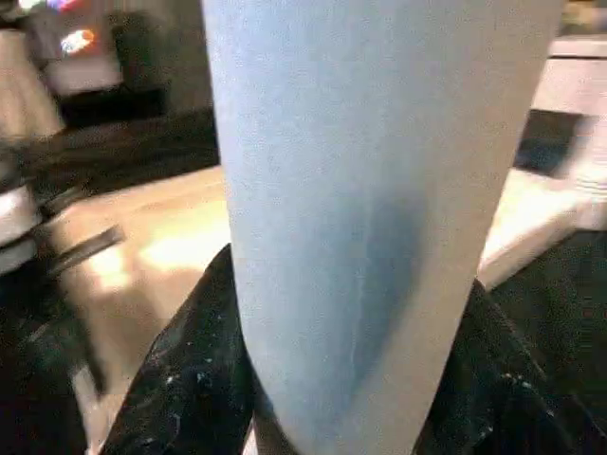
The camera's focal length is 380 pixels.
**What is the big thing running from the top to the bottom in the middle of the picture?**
It is a smooth, rounded piece that narrows towards the bottom, possibly a furniture leg.

**the depth at pixel x=407, y=50? Give it in metres. Round it.**
0.04

**Tell me: pixel x=193, y=308 or pixel x=380, y=100, which is nearer the camera?**
pixel x=380, y=100

**Distance of pixel x=143, y=437 relative to the tube at x=380, y=190? Give it in metres. Round it.**
0.05

**What's the z-distance of pixel x=143, y=437 from the camera? Give it in metres. Round it.**
0.05

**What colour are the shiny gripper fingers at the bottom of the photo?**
Black

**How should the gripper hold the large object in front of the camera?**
Firmly, with even pressure on both sides

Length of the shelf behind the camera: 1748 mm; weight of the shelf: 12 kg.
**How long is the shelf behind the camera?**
The shelf behind the camera is 1748 mm long.

